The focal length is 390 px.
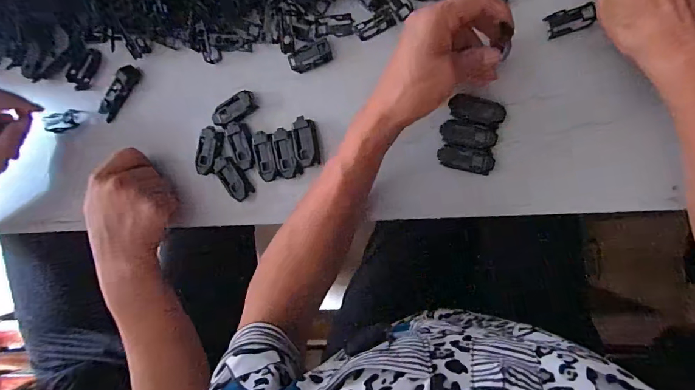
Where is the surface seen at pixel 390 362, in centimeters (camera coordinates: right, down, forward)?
(2.8, 10.9, 25.5)

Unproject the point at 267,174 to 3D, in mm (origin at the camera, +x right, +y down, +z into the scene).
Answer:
(-80, -22, 401)

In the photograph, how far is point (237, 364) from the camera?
0.944 feet

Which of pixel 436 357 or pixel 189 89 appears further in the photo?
pixel 189 89

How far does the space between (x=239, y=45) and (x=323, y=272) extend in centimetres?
24.6

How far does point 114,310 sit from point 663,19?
0.520 meters

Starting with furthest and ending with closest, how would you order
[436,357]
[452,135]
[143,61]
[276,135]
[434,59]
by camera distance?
1. [143,61]
2. [276,135]
3. [452,135]
4. [434,59]
5. [436,357]

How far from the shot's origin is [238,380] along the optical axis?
275mm

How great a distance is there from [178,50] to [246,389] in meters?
0.344

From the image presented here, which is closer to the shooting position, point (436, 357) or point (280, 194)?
point (436, 357)

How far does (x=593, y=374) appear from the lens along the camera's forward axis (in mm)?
236

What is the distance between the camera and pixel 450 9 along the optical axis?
0.276 meters

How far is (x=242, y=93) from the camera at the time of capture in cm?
40.4

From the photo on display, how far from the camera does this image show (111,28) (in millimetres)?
428

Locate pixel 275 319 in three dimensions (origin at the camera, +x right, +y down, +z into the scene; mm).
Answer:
(-58, 102, 328)

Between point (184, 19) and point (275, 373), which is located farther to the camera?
point (184, 19)

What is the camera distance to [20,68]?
47.2 centimetres

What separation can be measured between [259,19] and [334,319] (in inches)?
15.05

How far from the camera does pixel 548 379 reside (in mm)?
239

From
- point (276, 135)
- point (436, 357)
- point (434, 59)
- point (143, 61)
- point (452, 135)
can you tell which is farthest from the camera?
point (143, 61)

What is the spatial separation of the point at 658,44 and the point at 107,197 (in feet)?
1.551

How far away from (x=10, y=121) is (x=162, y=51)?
19.1 centimetres

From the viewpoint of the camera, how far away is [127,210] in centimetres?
38.8
